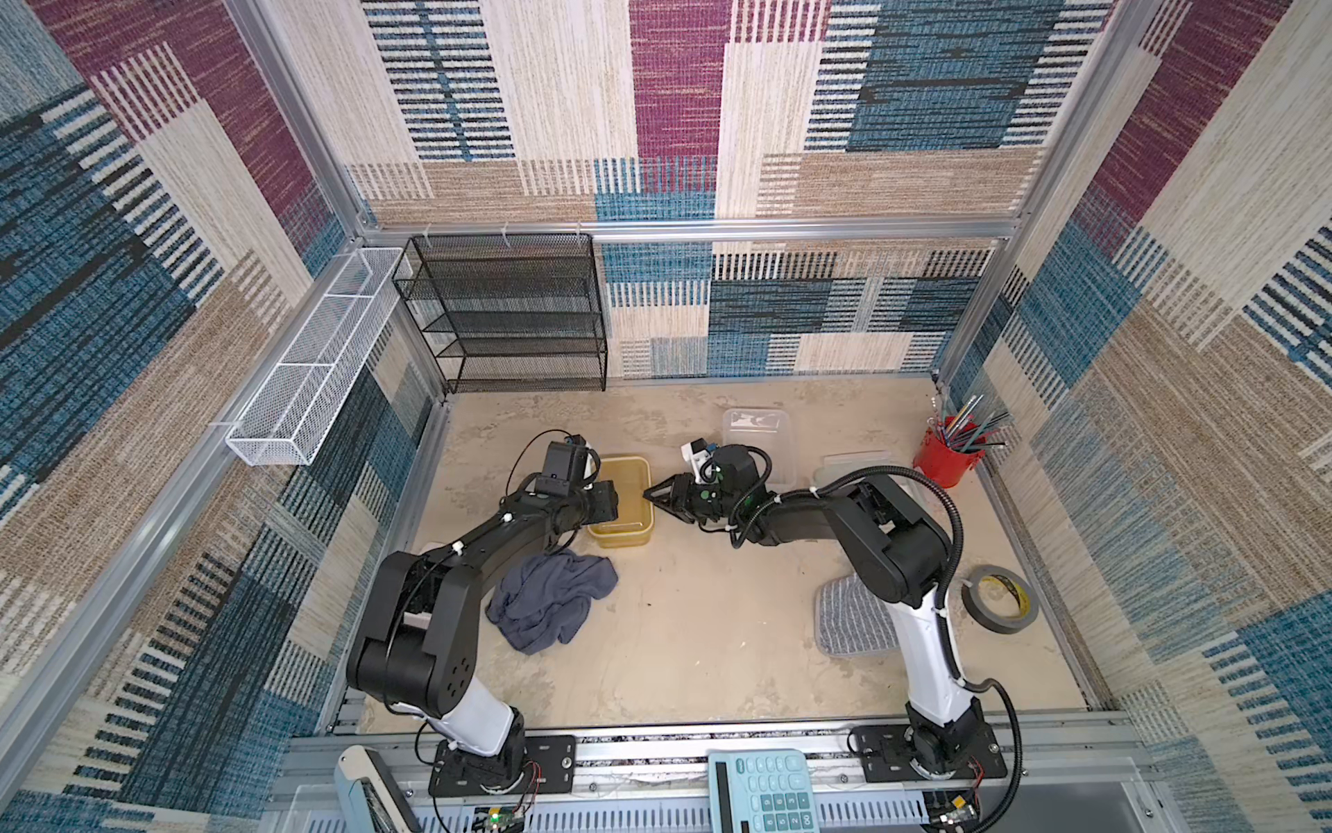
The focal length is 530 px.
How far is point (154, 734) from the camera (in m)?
0.574
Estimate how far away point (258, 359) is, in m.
0.723
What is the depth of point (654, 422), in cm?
116.0
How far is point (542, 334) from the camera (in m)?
1.164
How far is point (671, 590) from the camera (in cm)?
92.1
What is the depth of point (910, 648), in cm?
62.7
